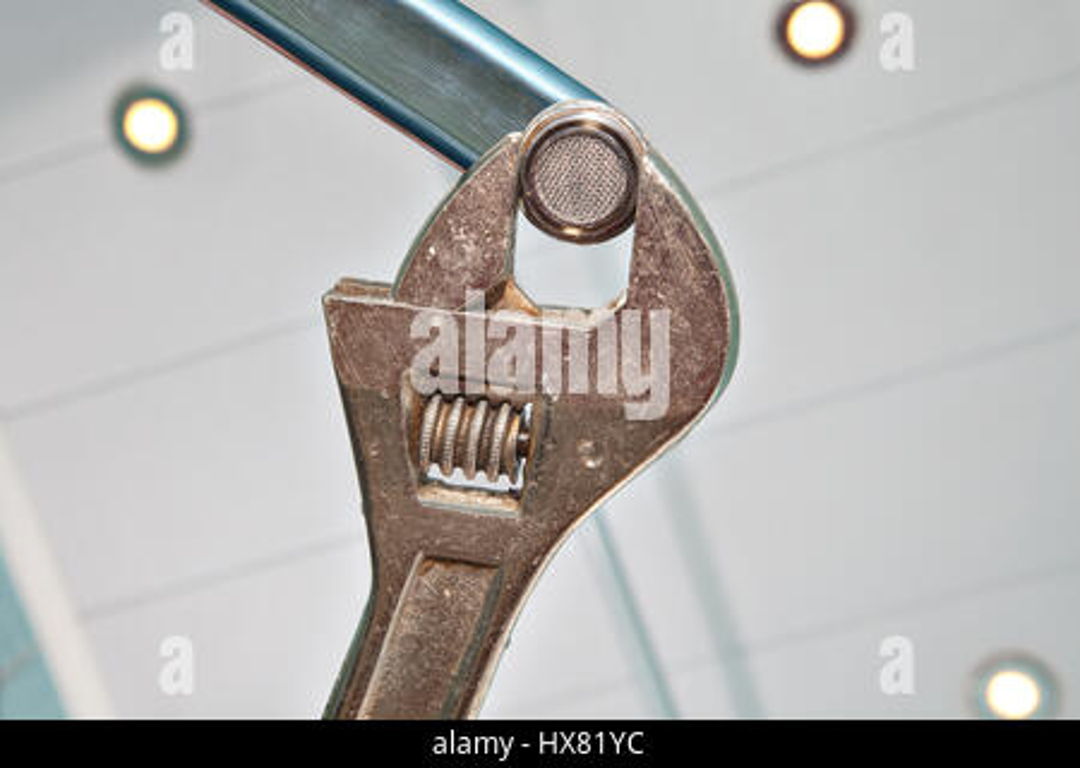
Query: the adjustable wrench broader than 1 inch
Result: yes
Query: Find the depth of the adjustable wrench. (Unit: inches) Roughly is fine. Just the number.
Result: 13
